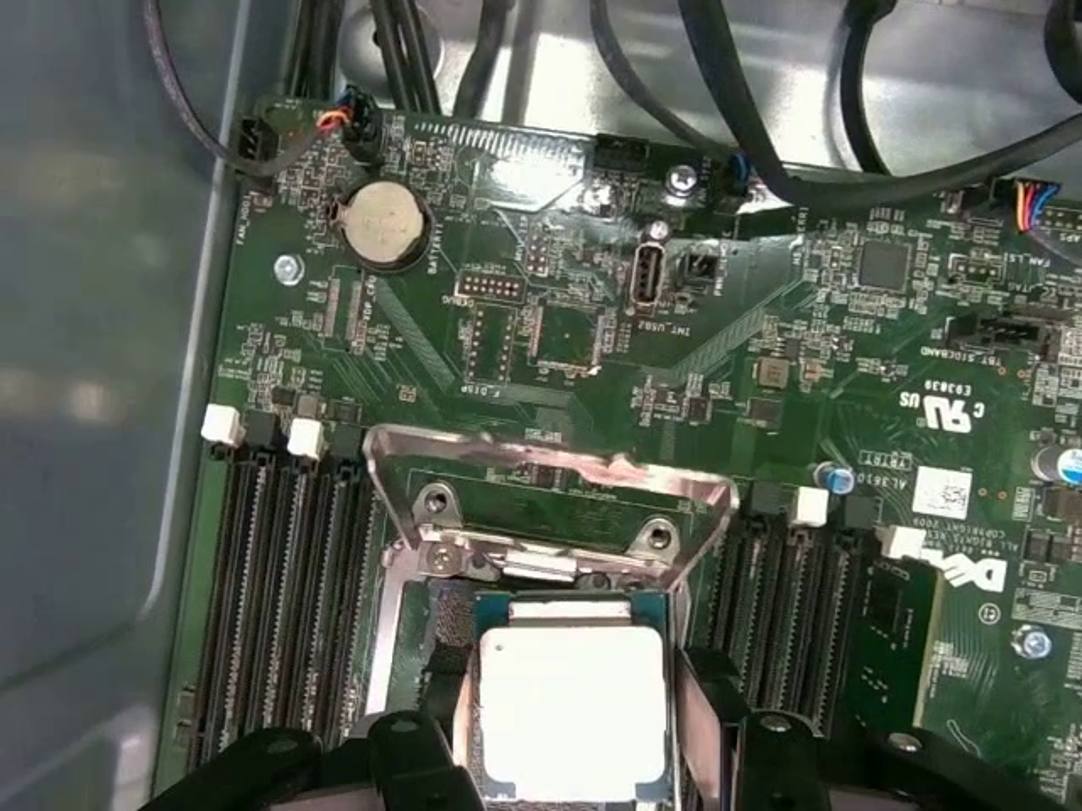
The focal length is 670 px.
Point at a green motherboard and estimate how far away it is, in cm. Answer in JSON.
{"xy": [891, 345], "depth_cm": 16.5}
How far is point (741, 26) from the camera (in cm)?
18.0
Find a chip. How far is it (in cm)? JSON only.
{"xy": [885, 261], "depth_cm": 16.5}
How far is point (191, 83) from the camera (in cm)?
15.2
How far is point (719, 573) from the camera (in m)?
0.17
